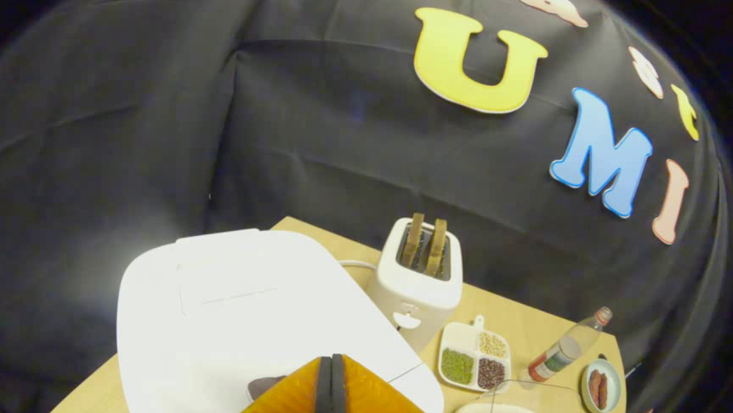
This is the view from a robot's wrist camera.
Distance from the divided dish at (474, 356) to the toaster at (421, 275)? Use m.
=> ~0.259 m
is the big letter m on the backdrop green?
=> no, the letter m is blue.
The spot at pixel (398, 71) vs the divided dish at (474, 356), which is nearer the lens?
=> Looks like the divided dish at (474, 356).
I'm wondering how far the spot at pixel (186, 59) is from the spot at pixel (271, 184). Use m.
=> I get 0.516 m.
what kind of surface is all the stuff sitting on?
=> it's sitting on a light wooden table.
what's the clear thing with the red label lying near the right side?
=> it's a clear plastic bottle.
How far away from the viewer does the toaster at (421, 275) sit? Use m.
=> Depth: 0.386 m.
